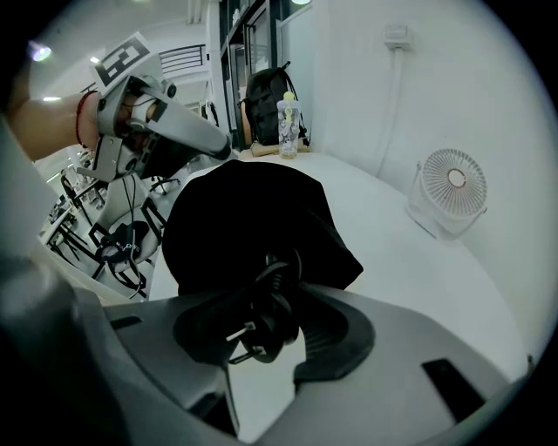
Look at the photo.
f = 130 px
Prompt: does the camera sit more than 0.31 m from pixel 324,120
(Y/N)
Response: Y

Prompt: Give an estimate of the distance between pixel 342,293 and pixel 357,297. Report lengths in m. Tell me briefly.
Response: The distance is about 0.010 m.

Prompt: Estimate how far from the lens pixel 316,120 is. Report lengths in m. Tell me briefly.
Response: Roughly 0.536 m.

